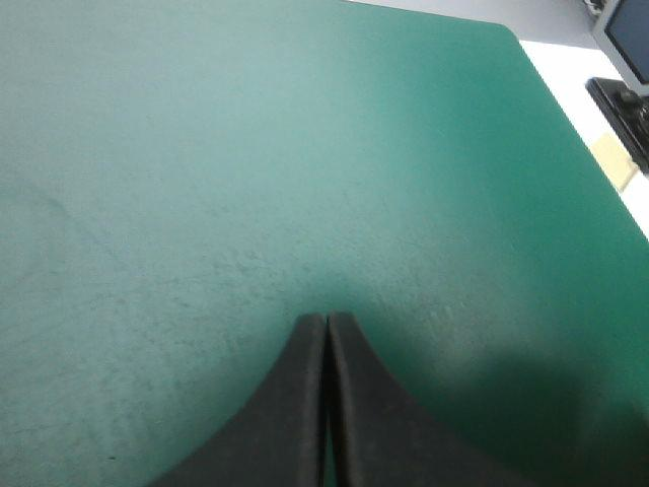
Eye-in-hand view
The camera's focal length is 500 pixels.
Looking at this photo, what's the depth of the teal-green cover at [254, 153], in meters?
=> 0.45
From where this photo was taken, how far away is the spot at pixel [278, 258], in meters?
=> 0.41
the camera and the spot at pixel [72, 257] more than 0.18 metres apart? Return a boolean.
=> true
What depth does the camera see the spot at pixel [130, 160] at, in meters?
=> 0.39
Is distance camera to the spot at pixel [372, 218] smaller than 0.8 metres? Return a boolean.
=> true
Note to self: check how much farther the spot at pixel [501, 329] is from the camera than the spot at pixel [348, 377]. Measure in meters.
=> 0.37
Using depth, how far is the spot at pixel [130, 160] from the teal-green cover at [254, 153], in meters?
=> 0.11
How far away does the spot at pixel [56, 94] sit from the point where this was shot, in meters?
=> 0.39
